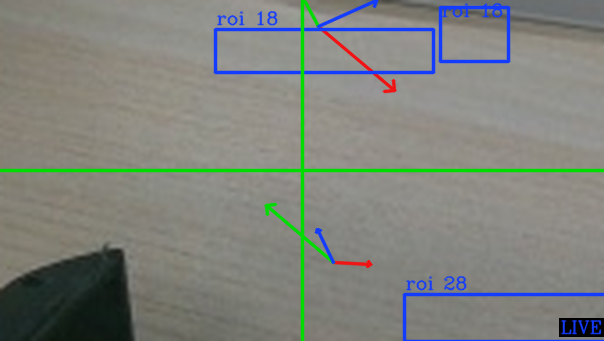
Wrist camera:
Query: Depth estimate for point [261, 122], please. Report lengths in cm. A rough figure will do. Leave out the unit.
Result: 12
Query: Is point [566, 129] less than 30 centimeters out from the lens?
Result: yes
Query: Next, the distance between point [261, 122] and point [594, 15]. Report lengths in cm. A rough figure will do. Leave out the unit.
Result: 6
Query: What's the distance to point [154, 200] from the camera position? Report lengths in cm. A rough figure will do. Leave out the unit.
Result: 12
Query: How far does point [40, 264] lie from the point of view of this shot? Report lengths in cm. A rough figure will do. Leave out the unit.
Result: 12
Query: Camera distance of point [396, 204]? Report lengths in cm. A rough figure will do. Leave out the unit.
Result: 11
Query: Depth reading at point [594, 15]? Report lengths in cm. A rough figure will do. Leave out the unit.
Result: 12
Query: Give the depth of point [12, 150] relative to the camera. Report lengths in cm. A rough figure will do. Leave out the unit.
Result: 13
